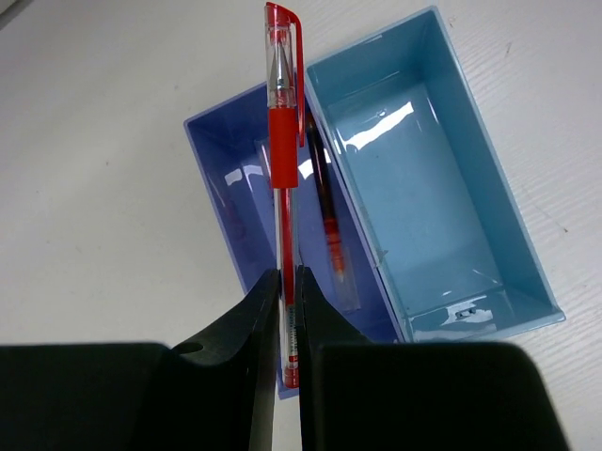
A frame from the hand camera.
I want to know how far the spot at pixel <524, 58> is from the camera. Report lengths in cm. 23.9
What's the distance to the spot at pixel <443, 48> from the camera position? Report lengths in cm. 18.9
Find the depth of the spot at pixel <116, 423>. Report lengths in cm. 2.9
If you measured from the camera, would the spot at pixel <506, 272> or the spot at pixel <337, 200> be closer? spot at pixel <506, 272>
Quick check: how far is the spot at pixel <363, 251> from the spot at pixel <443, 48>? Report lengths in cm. 13.3
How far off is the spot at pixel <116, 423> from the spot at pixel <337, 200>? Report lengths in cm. 23.9
